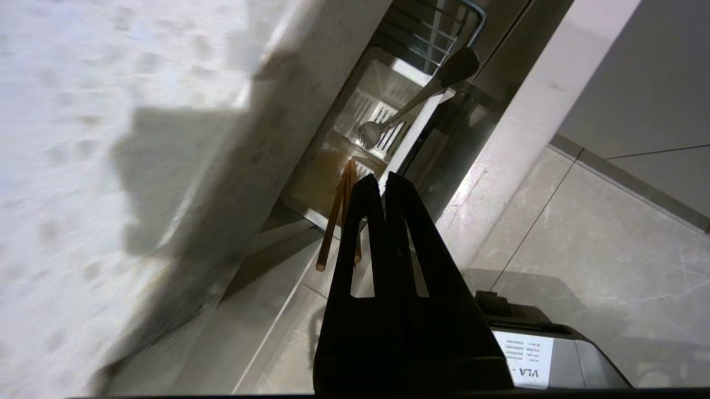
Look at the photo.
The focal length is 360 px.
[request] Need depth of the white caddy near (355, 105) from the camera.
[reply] About 14.1 inches.
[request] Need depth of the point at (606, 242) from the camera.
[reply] About 32.4 inches.
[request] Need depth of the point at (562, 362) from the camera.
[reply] About 24.2 inches.
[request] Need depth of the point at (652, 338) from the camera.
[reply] About 32.9 inches.
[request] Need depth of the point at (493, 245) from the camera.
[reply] About 34.4 inches.
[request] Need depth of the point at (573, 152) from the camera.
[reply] About 32.4 inches.
